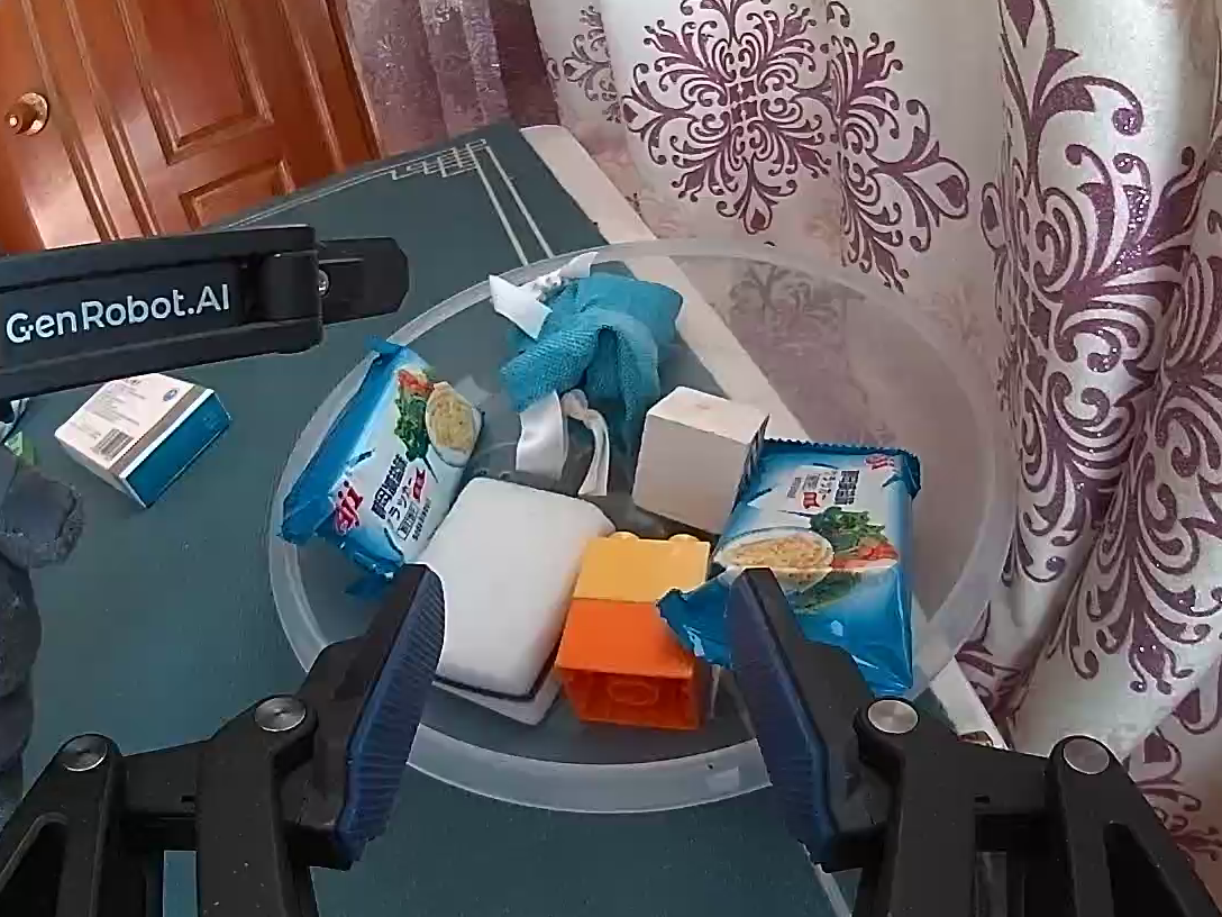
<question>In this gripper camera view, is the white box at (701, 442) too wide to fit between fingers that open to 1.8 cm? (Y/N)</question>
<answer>Y</answer>
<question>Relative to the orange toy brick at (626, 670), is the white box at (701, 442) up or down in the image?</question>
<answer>up</answer>
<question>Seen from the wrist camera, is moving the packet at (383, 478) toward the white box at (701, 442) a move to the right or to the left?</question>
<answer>right</answer>
